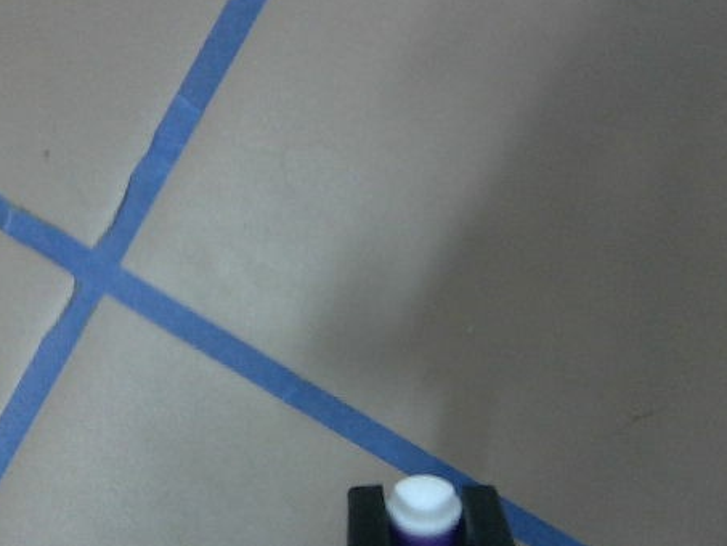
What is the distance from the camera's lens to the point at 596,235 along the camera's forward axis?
0.230 meters

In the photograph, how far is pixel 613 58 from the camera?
0.728 feet

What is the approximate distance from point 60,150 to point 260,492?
12.6cm

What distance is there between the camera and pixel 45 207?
232 millimetres

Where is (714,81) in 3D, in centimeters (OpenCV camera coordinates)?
(10.5, -5.8, 22.2)

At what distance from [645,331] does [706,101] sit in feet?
0.237

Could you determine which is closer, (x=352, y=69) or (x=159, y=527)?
(x=352, y=69)

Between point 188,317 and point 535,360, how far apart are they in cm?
11.1

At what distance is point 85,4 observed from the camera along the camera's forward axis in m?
0.222

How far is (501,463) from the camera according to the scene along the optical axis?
24.1 centimetres

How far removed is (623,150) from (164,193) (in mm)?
141

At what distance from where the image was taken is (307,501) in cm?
24.4

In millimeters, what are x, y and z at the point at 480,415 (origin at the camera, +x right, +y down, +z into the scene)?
(38, 46, 239)

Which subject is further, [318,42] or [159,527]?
[159,527]

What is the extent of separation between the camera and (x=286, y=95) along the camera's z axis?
0.226 m

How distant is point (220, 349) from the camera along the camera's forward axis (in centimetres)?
23.7

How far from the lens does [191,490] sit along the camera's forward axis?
9.62 inches

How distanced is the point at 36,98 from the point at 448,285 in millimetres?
139

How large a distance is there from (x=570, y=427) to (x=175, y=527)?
13.3 cm

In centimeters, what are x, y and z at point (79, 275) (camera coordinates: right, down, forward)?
(-8.9, 0.1, 23.5)
